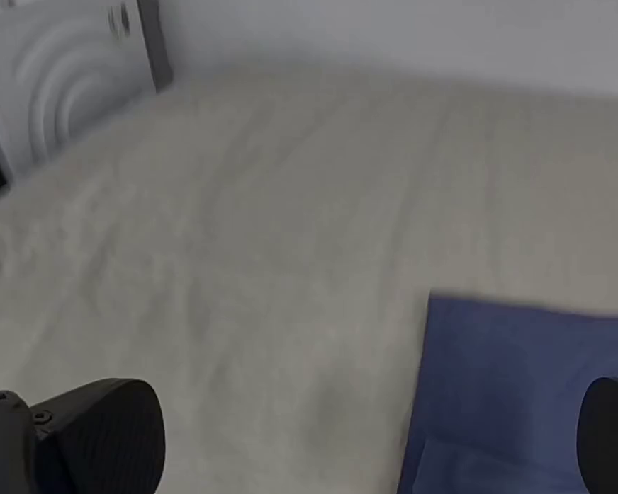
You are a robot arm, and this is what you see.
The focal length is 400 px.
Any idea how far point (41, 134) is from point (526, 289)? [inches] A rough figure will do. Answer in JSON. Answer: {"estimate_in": 41}
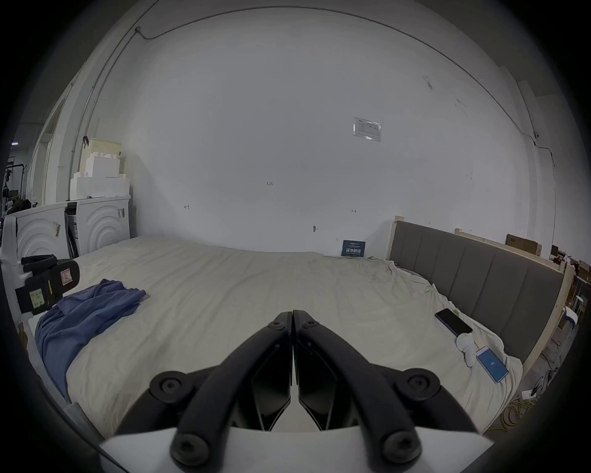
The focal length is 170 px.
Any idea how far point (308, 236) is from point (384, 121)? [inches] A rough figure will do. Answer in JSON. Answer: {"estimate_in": 43}
